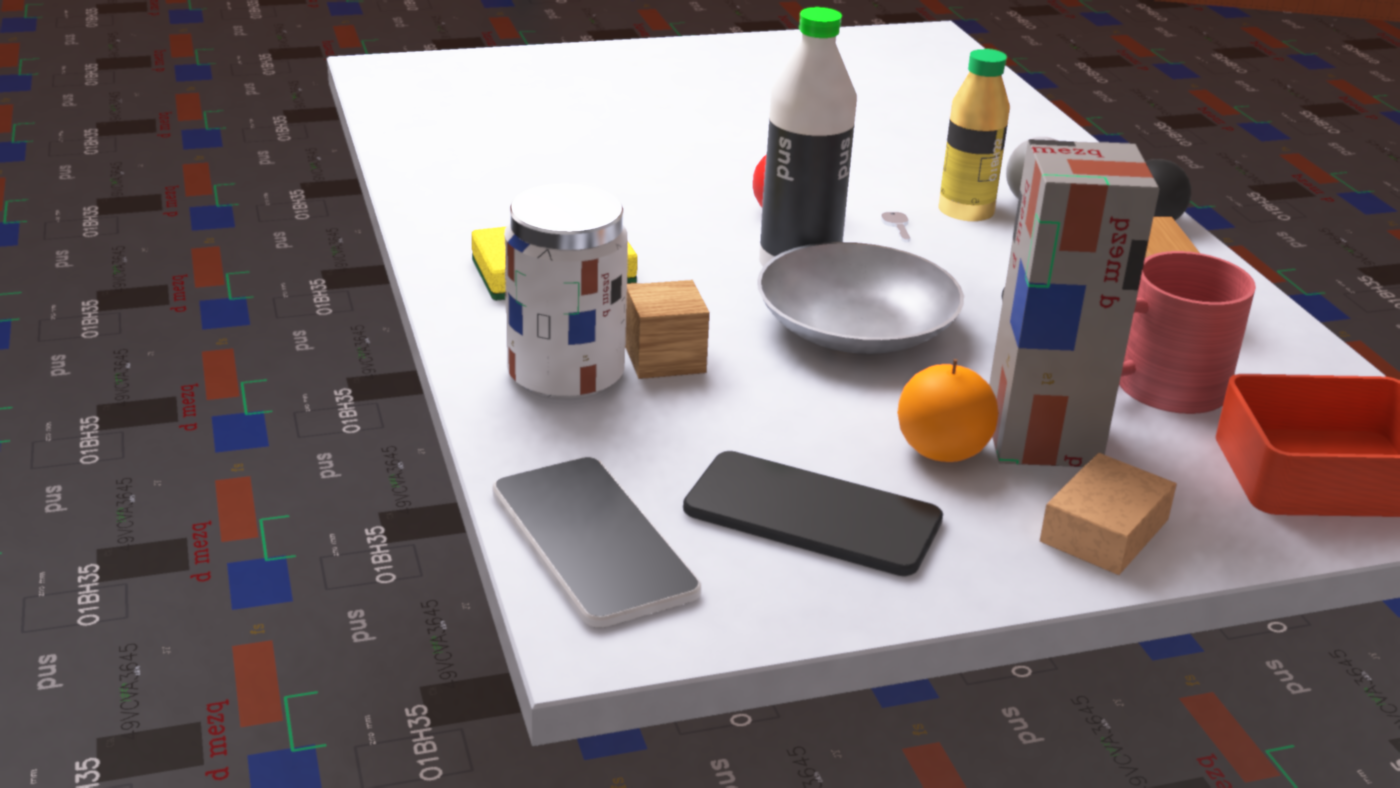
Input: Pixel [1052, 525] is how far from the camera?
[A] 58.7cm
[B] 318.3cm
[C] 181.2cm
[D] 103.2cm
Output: D
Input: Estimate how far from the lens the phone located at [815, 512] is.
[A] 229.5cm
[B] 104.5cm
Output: B
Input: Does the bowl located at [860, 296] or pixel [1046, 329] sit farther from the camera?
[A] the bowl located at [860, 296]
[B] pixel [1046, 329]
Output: A
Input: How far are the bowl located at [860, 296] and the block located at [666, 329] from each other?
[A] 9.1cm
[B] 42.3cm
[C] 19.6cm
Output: C
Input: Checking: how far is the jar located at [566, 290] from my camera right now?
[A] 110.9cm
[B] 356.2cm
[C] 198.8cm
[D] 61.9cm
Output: A
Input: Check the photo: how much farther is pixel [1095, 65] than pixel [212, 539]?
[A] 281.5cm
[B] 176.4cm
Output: B
